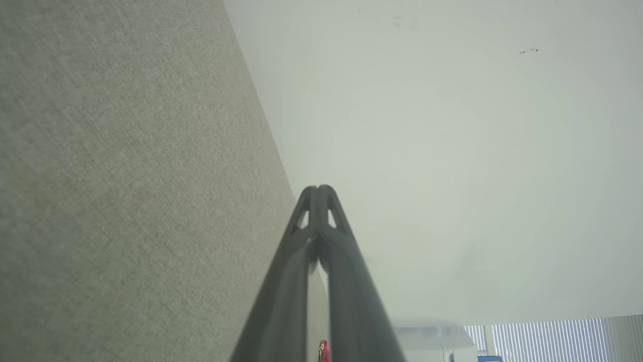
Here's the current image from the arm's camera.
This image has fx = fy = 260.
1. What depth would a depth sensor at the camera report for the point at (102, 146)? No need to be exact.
6 inches
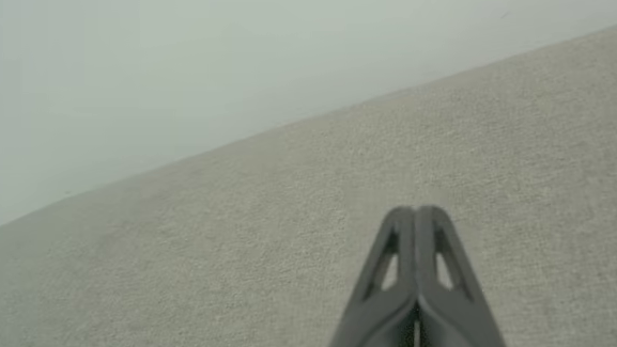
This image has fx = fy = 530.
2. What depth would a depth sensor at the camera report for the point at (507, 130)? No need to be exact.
13 inches
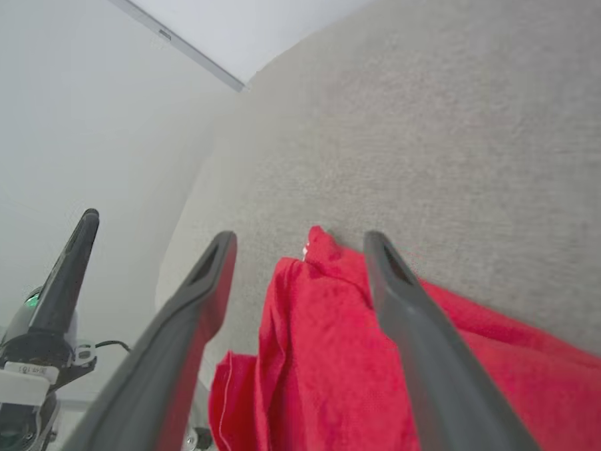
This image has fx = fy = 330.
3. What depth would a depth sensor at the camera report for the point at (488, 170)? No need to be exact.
7 inches
